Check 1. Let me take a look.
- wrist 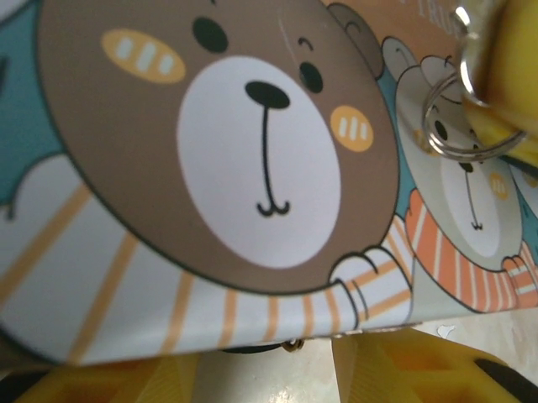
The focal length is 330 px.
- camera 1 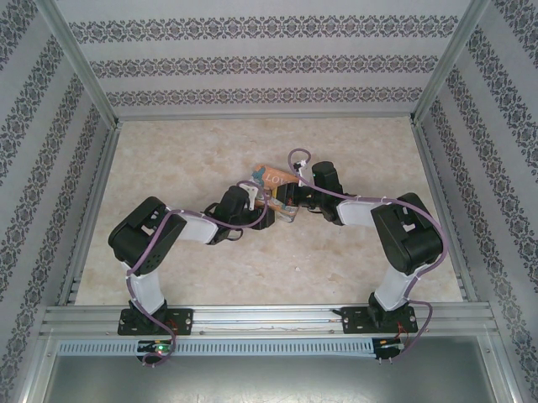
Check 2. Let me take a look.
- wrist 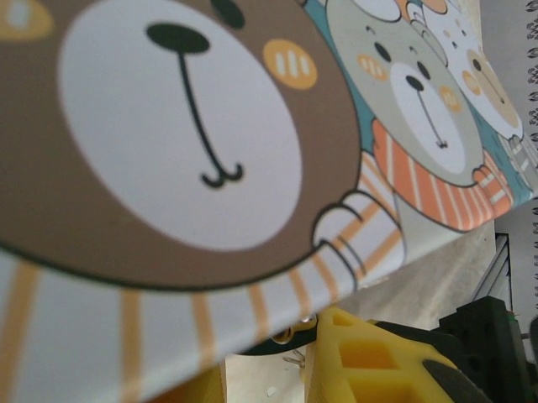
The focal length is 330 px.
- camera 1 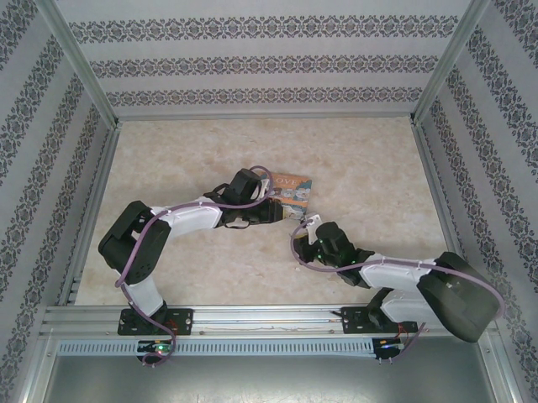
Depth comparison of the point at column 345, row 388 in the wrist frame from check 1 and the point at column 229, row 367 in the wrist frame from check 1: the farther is the point at column 229, row 367 in the wrist frame from check 1.
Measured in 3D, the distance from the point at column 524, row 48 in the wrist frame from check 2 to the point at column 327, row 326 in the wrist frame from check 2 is 58 centimeters.
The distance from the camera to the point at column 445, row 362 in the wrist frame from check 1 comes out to 6 centimeters.
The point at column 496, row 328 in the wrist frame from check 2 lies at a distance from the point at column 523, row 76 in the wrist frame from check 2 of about 47 centimeters.
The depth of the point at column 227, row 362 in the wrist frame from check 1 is 10 centimeters.
